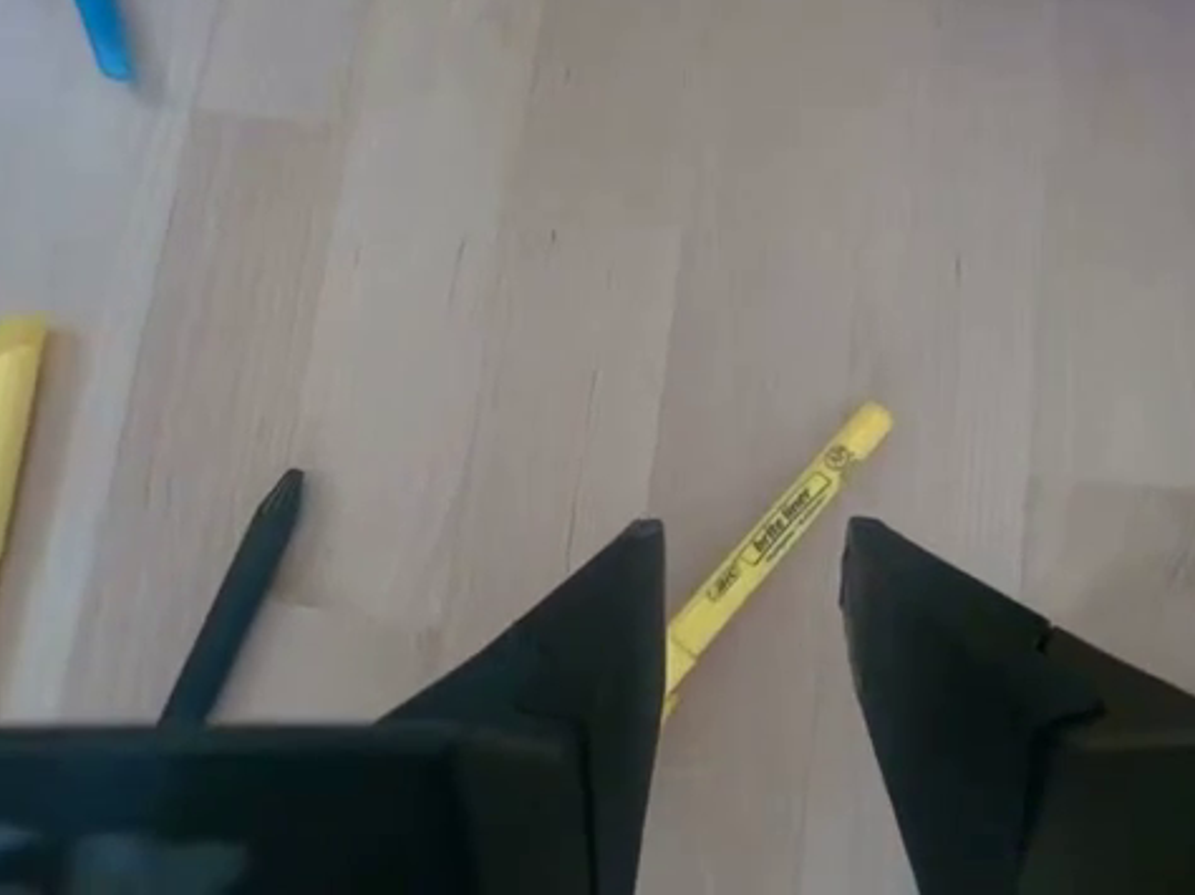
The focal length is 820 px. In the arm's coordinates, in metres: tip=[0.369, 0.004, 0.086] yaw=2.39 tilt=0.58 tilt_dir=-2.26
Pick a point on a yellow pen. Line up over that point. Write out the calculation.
Yellow pen: at (780, 540)
Spot straight below the gripper: (740, 598)
Gap right in the picture ≈ 0.010 m
Gap up in the picture ≈ 0.014 m
Picture right, in the arm's axes = (cos(yaw), sin(yaw)) = (cos(2.39), sin(2.39)) = (-0.731, 0.683)
Picture up, in the arm's axes = (-sin(yaw), cos(yaw)) = (-0.683, -0.731)
Move = gap right × picture right + gap up × picture up = 0.010 × (-0.731, 0.683) + 0.014 × (-0.683, -0.731) = (-0.017, -0.003) m
Target = tip + move = (0.369, 0.004) + (-0.017, -0.003) = (0.352, 0.001) m
Distance to move = √((-0.017)² + (-0.003)²) = 0.017 m
Already lined up (within 0.02 m)? 0.017 < 0.02, so yes
